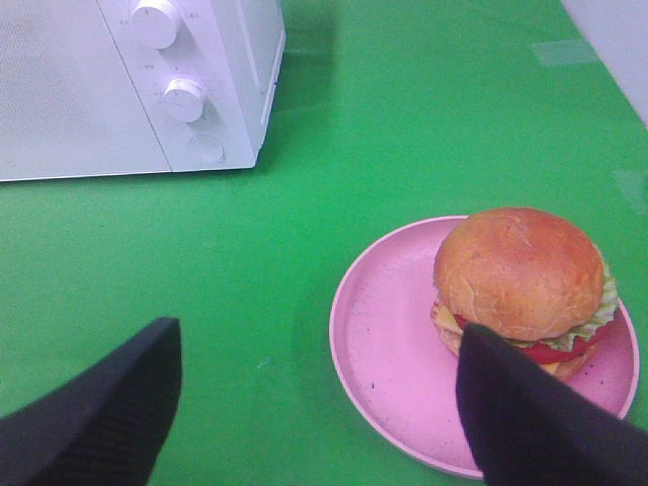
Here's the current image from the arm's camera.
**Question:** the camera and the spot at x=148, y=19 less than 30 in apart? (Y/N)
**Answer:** Y

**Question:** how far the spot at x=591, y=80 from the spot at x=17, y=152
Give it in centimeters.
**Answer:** Approximately 62.7 cm.

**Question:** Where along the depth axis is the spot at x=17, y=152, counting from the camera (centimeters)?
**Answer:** Looks like 52.3 cm.

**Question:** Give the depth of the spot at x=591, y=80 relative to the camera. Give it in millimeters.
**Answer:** Depth: 581 mm.

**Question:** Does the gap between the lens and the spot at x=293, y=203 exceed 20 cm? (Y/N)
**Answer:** Y

